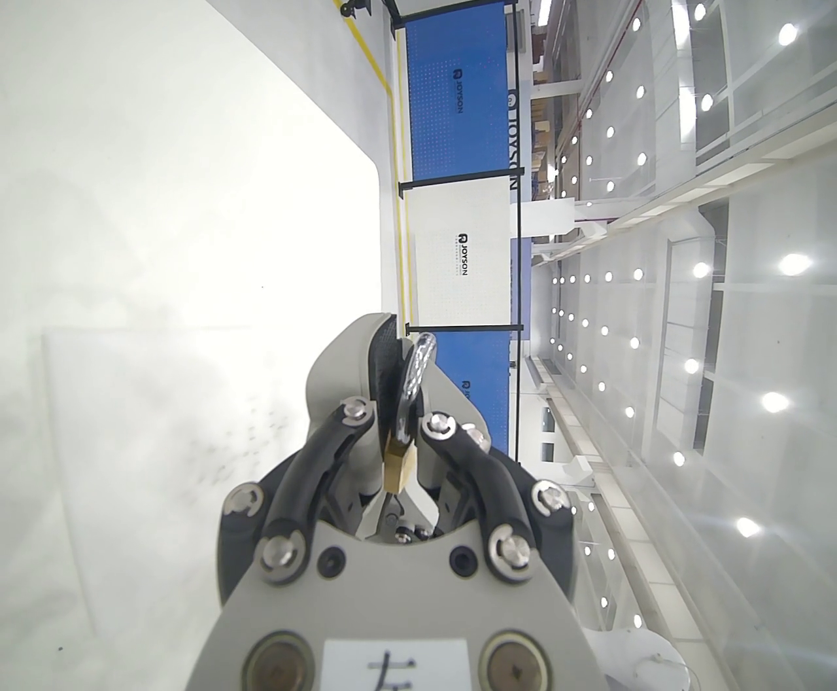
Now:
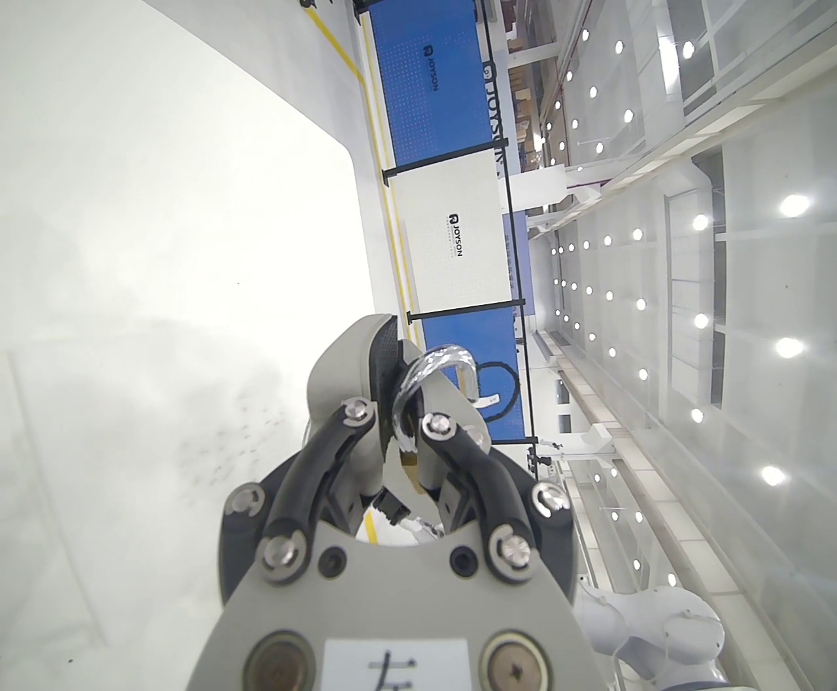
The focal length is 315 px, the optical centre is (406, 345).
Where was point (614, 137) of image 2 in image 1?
[625, 178]
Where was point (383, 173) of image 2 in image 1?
[399, 185]
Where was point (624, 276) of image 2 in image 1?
[621, 313]
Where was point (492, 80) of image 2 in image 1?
[514, 108]
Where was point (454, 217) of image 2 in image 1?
[463, 236]
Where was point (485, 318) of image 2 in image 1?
[482, 339]
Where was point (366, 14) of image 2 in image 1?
[402, 31]
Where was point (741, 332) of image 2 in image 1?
[730, 382]
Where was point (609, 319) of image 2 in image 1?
[601, 354]
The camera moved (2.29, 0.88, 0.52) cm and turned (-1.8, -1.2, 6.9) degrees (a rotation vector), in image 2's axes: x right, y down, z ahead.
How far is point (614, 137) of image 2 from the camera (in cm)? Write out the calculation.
Same point in image 1: (625, 178)
Lens distortion: too large to triangulate
Estimated depth ≈ 476.8 cm
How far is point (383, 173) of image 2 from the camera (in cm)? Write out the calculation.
Same point in image 1: (399, 185)
Lens distortion: small
With the camera's turn undone = (399, 185) rotated by (1.8, 1.2, -6.9) degrees = (385, 174)
Shift in x = 385 - 383 = 2 px, too small to triangulate
Estimated depth ≈ 284.6 cm
